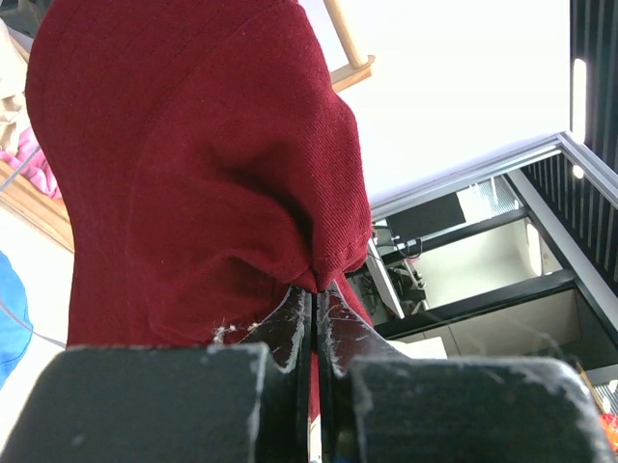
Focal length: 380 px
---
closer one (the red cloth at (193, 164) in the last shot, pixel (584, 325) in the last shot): red cloth at (193, 164) in the last shot
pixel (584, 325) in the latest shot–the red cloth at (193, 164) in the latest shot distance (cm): 499
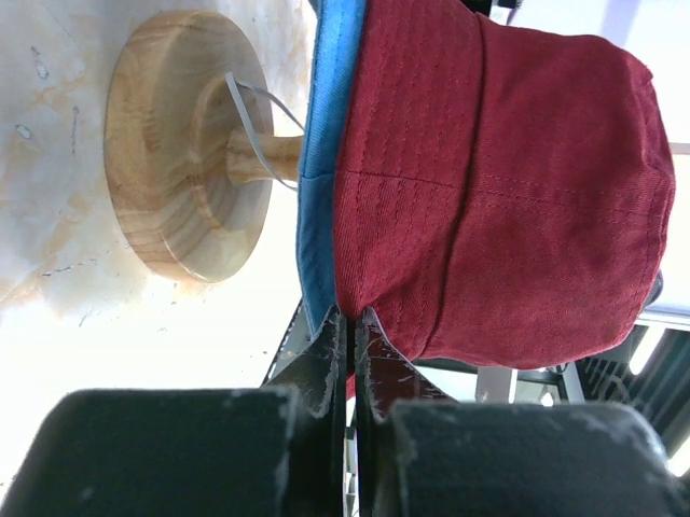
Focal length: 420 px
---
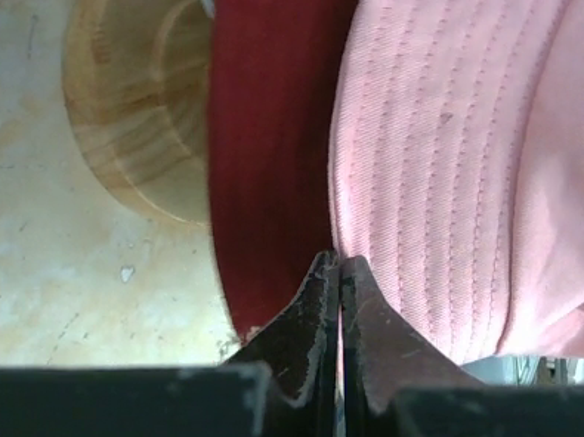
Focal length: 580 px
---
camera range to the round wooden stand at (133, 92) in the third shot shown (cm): 27
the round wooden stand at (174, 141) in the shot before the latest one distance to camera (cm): 20
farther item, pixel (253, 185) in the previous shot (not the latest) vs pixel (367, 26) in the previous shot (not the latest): pixel (253, 185) in the previous shot (not the latest)
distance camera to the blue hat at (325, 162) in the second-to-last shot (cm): 13
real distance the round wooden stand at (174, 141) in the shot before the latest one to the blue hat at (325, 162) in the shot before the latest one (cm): 10
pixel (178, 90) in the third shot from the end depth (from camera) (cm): 12
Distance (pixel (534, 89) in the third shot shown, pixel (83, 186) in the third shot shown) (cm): 21
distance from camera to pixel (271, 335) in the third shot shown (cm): 9
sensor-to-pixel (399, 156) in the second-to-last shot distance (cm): 15
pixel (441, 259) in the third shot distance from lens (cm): 16
